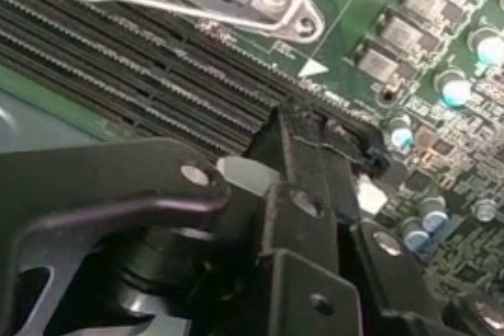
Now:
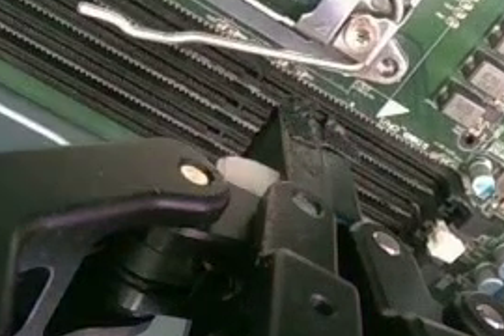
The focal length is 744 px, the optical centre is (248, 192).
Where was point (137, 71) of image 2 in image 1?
[67, 38]
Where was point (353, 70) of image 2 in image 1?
[272, 29]
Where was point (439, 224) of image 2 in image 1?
[362, 178]
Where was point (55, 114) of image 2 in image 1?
out of view
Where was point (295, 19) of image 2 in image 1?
out of view
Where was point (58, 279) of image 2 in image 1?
on the gripper
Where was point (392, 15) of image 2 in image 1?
out of view
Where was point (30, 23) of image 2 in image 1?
out of view
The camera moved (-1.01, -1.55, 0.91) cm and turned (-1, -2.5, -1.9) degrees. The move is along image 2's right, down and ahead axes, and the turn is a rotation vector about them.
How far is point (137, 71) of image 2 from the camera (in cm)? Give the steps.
In image 1: (67, 38)
Lens distortion: small
Without the rotation = (67, 38) rotated by (1, 2.5, 1.9) degrees = (106, 21)
Parallax in y = 21 - 71 = -50 px
Pixels from centre = 21 - 192 = -171 px
Depth = (focal length * move down - pixels from centre * move ahead) / parallax = (744 * (-1.55) - (-171) * 0.91) / (-50) = (-1153.2 - (-155.61)) / (-50) = -997.59 / (-50) = 20.0 cm
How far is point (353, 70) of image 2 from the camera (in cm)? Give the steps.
In image 1: (272, 29)
Lens distortion: small
Without the rotation = (272, 29) rotated by (1, 2.5, 1.9) degrees = (310, 16)
Parallax in y = 16 - 70 = -54 px
Pixels from centre = 16 - 192 = -176 px
Depth = (focal length * move down - pixels from centre * move ahead) / parallax = (744 * (-1.55) - (-176) * 0.91) / (-54) = (-1153.2 - (-160.16)) / (-54) = -993.04 / (-54) = 18.4 cm
